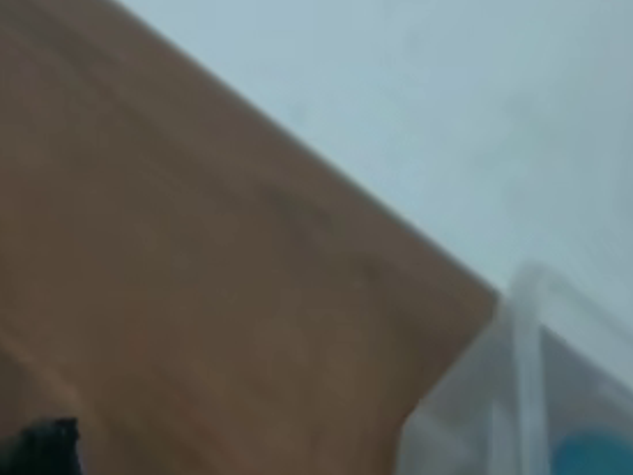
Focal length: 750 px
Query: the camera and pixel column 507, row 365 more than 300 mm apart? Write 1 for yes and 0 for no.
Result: 1
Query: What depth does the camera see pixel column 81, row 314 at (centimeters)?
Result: It's roughly 39.9 cm from the lens.
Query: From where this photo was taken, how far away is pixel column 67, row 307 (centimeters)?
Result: I'd estimate 39.7 cm.
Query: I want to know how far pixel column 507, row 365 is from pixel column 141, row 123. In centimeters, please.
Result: It's about 30.8 cm.
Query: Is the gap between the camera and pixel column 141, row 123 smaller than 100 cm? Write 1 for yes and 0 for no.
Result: 1
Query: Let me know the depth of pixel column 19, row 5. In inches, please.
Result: Roughly 21.8 in from the viewpoint.
